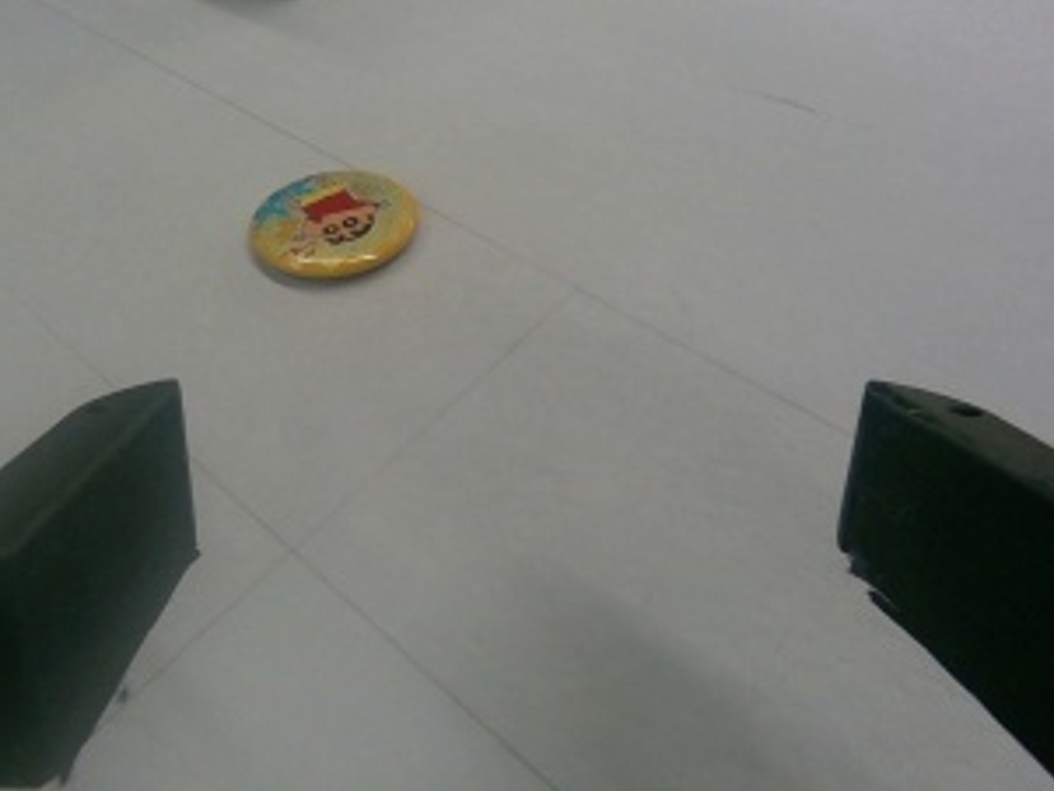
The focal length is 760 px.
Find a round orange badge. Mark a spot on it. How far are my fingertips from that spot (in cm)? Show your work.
Where the fingertips would meet: pixel (507, 418), depth ≈ 11.2 cm
Round orange badge: pixel (337, 222), depth ≈ 19.6 cm
Ahead = object depth - fingertip depth = 19.6 - 11.2 = 8.4 cm
Right of the fingertips ≈ -3.7 cm
Down from the fingertips ≈ -4.5 cm
Straight-line distance = √(ahead² + right² + down²) = √(8.4² + (-3.7)² + (-4.5)²) = 10.2 cm
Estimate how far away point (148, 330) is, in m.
0.184
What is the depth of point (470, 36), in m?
0.270
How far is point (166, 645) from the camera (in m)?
0.135
